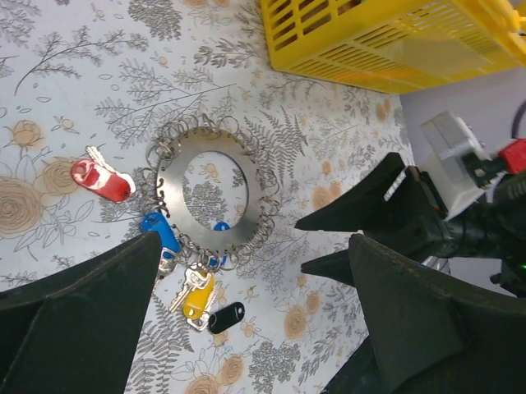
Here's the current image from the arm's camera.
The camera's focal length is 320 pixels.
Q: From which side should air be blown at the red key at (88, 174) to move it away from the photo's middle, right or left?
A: right
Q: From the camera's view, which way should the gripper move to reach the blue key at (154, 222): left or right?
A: left
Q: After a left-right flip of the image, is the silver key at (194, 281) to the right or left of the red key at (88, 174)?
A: left
